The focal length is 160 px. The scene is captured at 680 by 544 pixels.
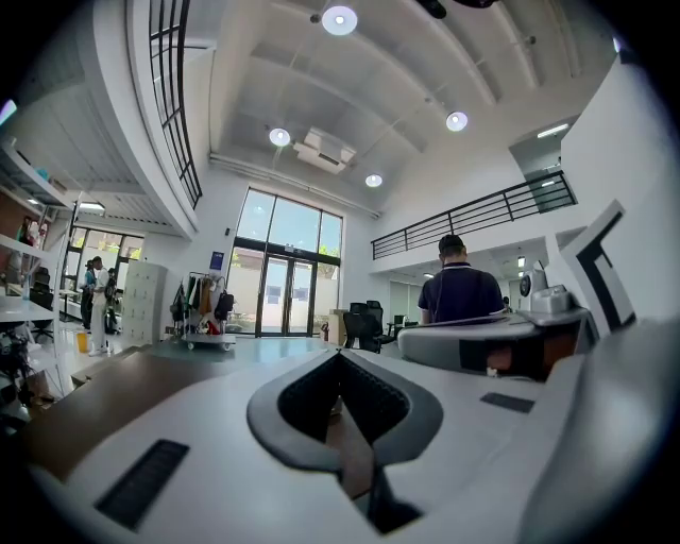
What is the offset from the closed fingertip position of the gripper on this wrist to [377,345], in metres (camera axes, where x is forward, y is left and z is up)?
(2.179, -0.588, -1.088)

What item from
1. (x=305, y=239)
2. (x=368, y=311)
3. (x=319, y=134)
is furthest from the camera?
(x=305, y=239)

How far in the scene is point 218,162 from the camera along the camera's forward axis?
3423 mm

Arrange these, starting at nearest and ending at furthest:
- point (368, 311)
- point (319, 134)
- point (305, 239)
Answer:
point (368, 311) → point (319, 134) → point (305, 239)

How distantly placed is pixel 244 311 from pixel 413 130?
24.591ft

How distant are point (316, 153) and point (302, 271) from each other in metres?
3.638

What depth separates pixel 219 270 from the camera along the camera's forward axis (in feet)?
11.555

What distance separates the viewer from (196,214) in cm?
326.9

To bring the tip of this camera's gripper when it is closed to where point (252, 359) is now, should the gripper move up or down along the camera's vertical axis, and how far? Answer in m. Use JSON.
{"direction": "down", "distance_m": 1.543}

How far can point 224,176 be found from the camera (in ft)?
12.374

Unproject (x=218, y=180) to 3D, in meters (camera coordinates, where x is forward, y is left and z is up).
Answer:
(3.662, 3.503, 2.666)

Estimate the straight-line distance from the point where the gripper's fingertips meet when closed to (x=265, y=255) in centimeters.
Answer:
491.7

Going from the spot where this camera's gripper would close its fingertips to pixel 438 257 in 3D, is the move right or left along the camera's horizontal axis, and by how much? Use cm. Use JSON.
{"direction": "right", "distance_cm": 272.8}

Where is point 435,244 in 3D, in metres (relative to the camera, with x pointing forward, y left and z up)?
(4.116, -2.725, 0.750)

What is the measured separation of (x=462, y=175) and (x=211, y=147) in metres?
7.130

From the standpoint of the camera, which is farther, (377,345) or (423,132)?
(423,132)

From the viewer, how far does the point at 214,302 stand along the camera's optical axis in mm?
3235

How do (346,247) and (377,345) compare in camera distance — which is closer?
(377,345)

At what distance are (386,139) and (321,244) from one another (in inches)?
165.15

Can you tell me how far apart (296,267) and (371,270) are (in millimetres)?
2899

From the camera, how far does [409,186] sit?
5.151 m

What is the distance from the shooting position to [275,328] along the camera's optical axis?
4421 mm

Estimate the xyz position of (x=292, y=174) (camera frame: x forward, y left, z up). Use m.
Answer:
(4.755, 1.522, 3.210)

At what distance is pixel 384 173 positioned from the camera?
220.02 inches

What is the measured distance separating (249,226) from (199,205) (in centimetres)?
153.5

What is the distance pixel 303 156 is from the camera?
4139 mm
